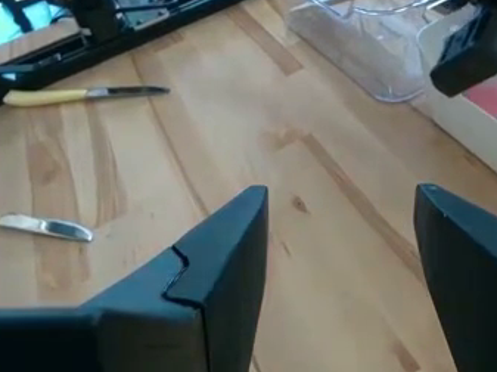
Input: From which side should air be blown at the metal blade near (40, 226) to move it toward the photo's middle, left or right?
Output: left
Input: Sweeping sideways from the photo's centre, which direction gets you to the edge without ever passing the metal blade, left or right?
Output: right
